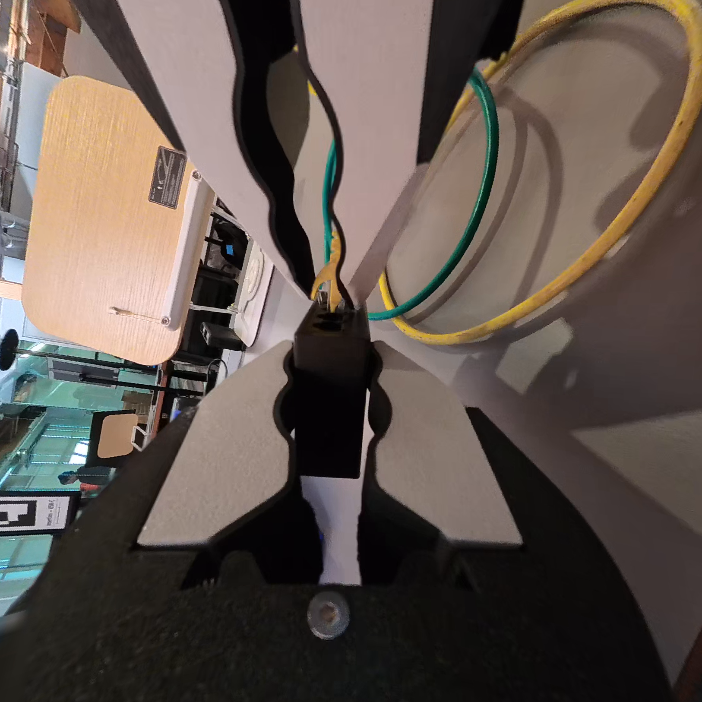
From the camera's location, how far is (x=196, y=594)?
0.048 metres

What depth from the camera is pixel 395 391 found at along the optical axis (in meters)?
0.098

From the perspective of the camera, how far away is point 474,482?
0.237 feet

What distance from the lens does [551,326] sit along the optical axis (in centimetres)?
16.2

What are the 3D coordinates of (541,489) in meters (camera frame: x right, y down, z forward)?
(0.039, 0.029, 0.072)

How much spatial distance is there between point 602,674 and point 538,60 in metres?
0.258

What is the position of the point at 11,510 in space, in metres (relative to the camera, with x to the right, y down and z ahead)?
(-0.872, 0.412, 0.826)

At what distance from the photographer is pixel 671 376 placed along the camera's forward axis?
12.3cm

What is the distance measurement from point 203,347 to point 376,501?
199.6cm

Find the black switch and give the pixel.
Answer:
(331,400)

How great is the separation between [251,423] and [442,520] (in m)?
0.049

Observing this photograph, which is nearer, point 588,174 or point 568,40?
point 588,174

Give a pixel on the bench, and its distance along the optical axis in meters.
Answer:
(638, 384), 0.130 meters

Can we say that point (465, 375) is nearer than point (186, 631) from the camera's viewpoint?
No

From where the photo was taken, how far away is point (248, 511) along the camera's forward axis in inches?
2.52

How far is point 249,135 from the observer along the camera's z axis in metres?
0.094

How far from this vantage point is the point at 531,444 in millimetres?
156

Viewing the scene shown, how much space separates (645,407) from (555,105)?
152 mm

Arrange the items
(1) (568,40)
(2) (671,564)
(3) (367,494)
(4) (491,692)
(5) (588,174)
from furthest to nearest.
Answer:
(1) (568,40), (5) (588,174), (2) (671,564), (3) (367,494), (4) (491,692)
